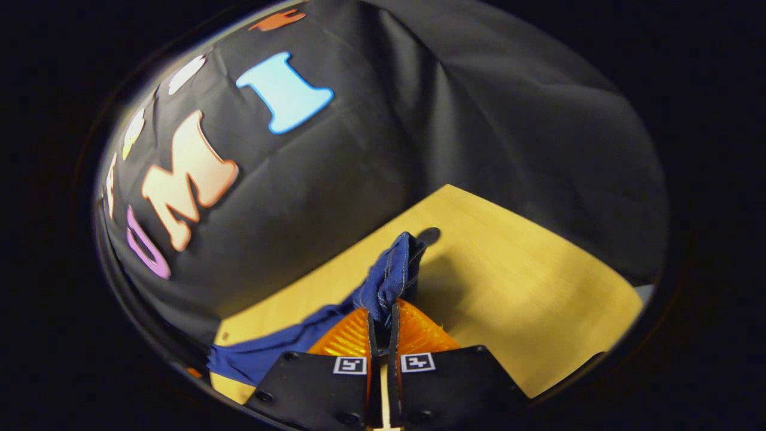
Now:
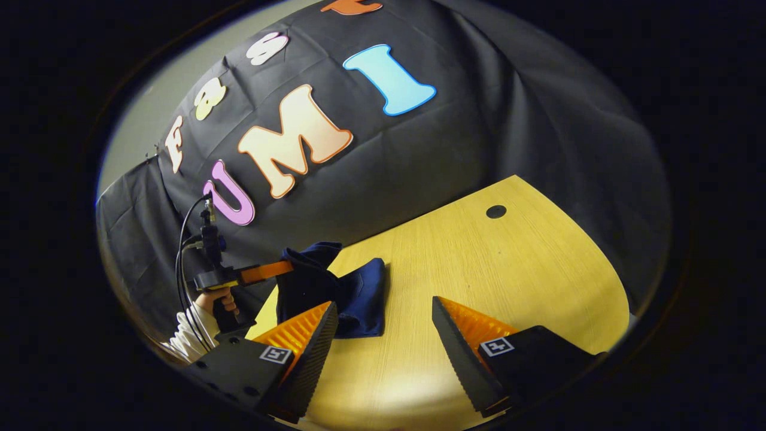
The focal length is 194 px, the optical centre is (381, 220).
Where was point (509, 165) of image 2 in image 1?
[439, 174]
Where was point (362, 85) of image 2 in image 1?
[251, 103]
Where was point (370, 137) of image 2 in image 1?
[257, 166]
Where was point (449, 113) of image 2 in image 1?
[350, 119]
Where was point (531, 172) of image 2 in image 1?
[467, 178]
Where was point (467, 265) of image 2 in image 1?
hidden
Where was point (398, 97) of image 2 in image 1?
[287, 110]
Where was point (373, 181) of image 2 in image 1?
[267, 219]
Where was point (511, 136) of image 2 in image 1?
[435, 137]
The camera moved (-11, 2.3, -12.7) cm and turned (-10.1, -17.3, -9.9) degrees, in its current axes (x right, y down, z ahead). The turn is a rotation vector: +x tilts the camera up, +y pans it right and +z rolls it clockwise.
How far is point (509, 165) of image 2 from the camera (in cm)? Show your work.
In image 1: (439, 174)
Lens distortion: too large to triangulate
Depth ≈ 54.4 cm
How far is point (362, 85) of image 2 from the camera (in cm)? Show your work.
In image 1: (251, 103)
Lens distortion: too large to triangulate
Depth ≈ 45.5 cm
